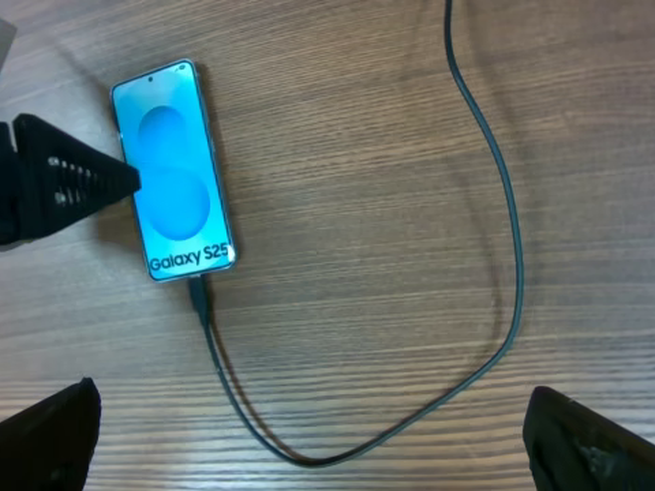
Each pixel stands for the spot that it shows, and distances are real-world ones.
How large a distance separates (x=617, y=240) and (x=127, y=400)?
352mm

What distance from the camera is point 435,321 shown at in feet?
0.936

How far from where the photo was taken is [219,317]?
12.37 inches

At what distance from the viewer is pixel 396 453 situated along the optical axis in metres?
0.295

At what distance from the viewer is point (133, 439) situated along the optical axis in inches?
13.12

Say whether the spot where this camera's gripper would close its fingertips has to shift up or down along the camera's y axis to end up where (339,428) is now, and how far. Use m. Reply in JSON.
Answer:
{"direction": "down", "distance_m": 0.090}

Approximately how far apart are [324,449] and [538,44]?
0.293 m

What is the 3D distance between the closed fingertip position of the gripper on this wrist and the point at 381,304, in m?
0.201

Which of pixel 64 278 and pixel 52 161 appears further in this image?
pixel 64 278

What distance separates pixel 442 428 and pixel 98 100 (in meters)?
0.338

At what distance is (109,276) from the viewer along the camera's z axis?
12.97 inches

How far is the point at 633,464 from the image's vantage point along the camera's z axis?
0.066 meters

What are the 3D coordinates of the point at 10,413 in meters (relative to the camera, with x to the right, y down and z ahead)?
(-0.263, 0.140, 0.354)

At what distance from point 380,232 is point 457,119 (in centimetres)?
8.5

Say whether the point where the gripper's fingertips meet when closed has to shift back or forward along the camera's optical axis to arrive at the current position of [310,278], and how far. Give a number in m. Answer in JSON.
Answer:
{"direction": "forward", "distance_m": 0.205}

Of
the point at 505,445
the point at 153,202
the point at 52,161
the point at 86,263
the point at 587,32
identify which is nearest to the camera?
the point at 52,161

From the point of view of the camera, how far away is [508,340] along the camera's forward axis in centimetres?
27.6

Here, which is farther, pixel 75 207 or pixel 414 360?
pixel 414 360

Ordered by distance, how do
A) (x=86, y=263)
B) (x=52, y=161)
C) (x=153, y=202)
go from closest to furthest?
(x=52, y=161), (x=153, y=202), (x=86, y=263)

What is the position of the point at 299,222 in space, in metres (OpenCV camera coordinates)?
(-0.019, -0.015, 0.299)

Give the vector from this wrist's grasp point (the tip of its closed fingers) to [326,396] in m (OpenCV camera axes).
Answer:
(0.003, 0.068, 0.207)

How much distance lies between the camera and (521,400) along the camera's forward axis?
0.278 meters

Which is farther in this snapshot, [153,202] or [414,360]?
[153,202]

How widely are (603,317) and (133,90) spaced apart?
342 mm

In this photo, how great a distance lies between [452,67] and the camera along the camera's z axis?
0.276 meters

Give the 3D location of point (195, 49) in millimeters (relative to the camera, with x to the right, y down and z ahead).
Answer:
(-93, -138, 308)
